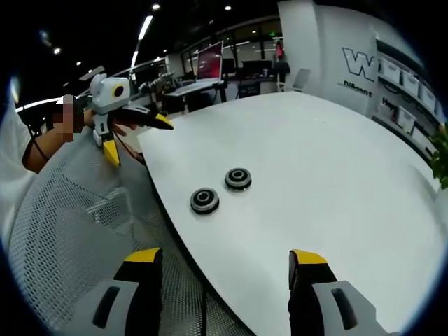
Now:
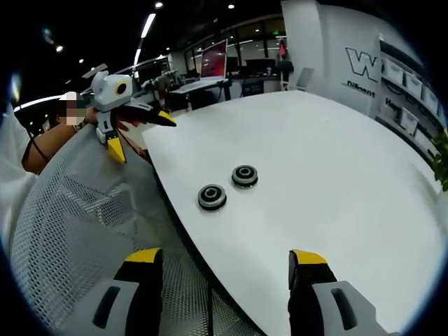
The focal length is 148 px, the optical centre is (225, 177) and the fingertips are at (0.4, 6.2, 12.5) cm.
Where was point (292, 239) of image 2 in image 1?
[288, 240]
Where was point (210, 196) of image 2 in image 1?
[202, 200]
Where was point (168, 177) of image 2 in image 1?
[162, 180]
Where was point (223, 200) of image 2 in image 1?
[215, 204]
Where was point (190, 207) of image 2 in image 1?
[183, 211]
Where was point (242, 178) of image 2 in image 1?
[235, 181]
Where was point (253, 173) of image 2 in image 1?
[246, 175]
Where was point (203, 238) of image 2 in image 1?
[196, 242]
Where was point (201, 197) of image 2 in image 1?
[193, 201]
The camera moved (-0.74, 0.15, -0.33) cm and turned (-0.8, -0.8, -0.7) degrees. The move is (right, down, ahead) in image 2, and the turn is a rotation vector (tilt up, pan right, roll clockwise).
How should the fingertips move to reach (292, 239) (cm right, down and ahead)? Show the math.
In image 1: (288, 240)
Lens distortion: too large to triangulate
Estimated depth ≈ 17.1 cm
Right of the camera ≈ 8.8 cm
Down from the camera ≈ 8.2 cm
Offset = (right, down, depth) − fingertips = (8.8, 8.2, 17.1) − (0.4, 6.2, 12.5) = (8.4, 2.0, 4.6) cm
Would closing now pinch that exact spot? no
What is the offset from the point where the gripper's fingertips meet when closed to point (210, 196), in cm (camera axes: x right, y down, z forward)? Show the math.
In image 1: (202, 200)
Lens distortion: small
With the camera's turn undone = (202, 200) rotated by (0.8, 0.8, 0.7) degrees = (204, 198)
Disparity in x = 204 − 210 = -6 px, too small to triangulate
Estimated depth ≈ 21.8 cm
Right of the camera = (x − centre x) × depth / focal length = (210 − 225) × 21.8 / 148 = -2.2 cm
Down from the camera = (y − centre y) × depth / focal length = (196 − 177) × 21.8 / 148 = 2.8 cm
Offset = (right, down, depth) − fingertips = (-2.2, 2.8, 21.8) − (0.4, 6.2, 12.5) = (-2.6, -3.4, 9.3) cm
Would closing now pinch that exact spot? no
